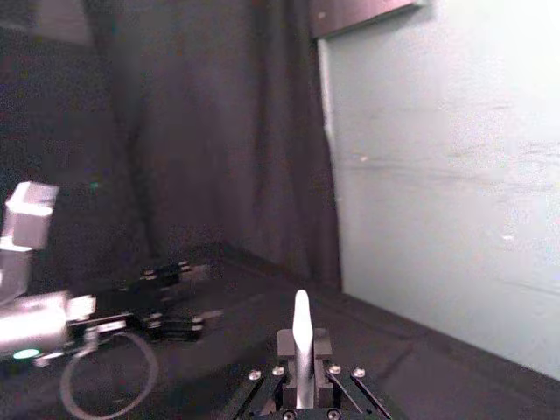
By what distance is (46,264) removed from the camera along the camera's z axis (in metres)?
0.732

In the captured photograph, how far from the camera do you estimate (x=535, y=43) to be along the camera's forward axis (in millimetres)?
547

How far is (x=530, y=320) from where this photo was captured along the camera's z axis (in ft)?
2.141

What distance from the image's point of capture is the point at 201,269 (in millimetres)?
439

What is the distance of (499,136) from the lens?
0.617 m

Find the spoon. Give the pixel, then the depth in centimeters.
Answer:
[302, 322], 15.0 centimeters

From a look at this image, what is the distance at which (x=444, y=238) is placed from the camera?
0.746 metres

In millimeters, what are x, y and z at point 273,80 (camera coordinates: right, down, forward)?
(-15, -323, 857)

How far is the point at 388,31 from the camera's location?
0.730 metres

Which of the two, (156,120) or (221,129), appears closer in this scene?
(156,120)

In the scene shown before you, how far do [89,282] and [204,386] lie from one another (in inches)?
18.91

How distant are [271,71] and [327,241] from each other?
0.465 metres

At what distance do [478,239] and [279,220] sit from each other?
1.568 ft

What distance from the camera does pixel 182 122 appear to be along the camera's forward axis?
0.812 meters

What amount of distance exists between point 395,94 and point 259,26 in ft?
1.194

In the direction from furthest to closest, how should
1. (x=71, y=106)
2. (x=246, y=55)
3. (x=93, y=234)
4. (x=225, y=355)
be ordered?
1. (x=246, y=55)
2. (x=93, y=234)
3. (x=71, y=106)
4. (x=225, y=355)

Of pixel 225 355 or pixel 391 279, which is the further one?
pixel 391 279

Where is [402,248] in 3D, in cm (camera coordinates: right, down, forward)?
(29.9, 9.1, 83.3)
